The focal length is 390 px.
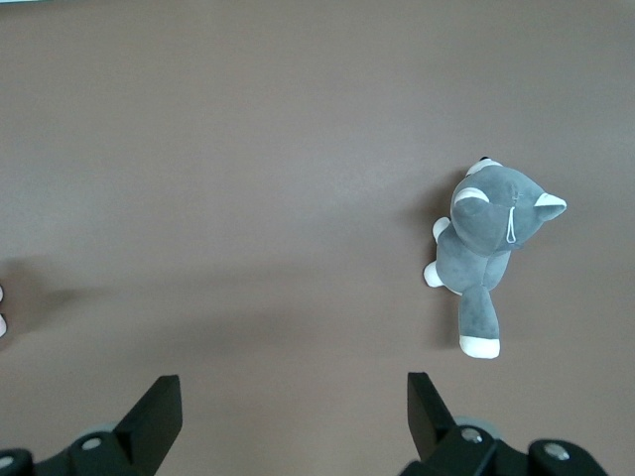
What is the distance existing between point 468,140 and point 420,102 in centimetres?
9.9

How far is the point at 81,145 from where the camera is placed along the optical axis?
593 mm

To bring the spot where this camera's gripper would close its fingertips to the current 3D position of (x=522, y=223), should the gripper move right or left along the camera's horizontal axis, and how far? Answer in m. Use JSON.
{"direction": "right", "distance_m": 0.263}

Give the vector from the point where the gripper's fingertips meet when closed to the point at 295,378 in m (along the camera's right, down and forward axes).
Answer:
(-0.030, 0.168, 0.466)

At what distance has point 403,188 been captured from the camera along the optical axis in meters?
0.615

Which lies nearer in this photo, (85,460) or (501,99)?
(85,460)

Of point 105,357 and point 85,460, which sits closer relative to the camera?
point 85,460

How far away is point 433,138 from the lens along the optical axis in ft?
2.004

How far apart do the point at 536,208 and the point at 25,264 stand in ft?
2.457

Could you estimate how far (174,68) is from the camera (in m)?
0.592

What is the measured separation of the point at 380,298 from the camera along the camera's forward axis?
0.626 metres

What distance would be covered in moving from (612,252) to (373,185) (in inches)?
16.36

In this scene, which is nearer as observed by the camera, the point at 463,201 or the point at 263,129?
the point at 463,201

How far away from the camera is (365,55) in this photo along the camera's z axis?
59.9 cm

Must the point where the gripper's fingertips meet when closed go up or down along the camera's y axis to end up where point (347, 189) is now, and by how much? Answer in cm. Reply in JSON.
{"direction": "up", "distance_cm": 13.9}

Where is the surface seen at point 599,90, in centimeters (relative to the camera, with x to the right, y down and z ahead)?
(45.2, -24.1, 61.4)

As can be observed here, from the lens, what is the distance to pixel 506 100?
61.0 centimetres

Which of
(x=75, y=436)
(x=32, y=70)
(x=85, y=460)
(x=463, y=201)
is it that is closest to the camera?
(x=85, y=460)

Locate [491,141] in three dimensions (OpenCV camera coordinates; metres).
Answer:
(0.276, -0.158, 0.614)

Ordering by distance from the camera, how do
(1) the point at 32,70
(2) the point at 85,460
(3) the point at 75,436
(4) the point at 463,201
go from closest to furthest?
1. (2) the point at 85,460
2. (4) the point at 463,201
3. (1) the point at 32,70
4. (3) the point at 75,436

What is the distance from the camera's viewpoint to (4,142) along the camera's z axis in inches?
23.18

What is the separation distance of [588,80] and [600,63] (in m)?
0.032

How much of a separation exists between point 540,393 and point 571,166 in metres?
0.383

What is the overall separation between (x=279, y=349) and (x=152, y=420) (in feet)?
1.696

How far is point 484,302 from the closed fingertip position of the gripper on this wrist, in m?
0.441

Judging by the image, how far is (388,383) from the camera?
635 millimetres

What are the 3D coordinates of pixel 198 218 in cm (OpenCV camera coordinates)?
(-19.1, -3.3, 60.6)
